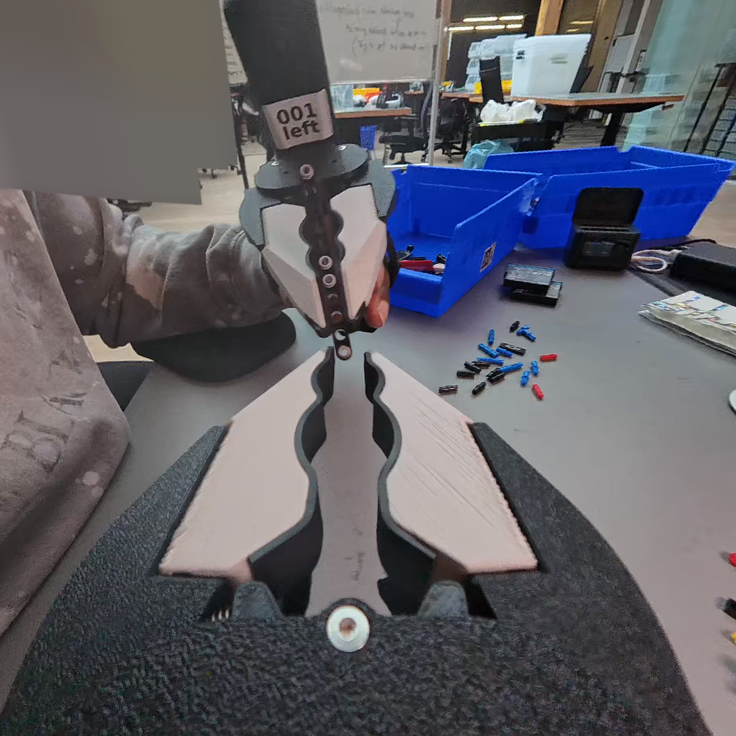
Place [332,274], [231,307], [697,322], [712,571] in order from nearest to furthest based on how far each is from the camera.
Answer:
1. [332,274]
2. [712,571]
3. [231,307]
4. [697,322]

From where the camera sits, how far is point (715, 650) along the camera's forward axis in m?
0.17

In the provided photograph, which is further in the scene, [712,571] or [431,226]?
[431,226]

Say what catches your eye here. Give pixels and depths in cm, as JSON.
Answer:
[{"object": "booklet", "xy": [715, 325], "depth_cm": 37.5}, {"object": "beam", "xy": [327, 276], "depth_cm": 16.7}]

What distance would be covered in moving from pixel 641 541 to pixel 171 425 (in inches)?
12.91

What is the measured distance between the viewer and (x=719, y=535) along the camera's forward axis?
21.5 cm

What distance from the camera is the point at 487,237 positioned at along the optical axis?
0.45m

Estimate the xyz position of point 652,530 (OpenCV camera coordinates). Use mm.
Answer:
(163, 95, 217)

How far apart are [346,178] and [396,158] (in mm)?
4718

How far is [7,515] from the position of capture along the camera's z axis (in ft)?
0.56

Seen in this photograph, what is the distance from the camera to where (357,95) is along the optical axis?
119.04 inches

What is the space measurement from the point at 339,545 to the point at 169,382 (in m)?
0.23

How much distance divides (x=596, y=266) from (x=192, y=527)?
0.59m

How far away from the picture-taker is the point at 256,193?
0.23 m

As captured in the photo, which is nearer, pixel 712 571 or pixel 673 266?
pixel 712 571

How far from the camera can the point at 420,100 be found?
131.53 inches

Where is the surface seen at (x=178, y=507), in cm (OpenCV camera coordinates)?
(-3.8, 2.8, 7.0)

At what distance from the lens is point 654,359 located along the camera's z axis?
0.35m
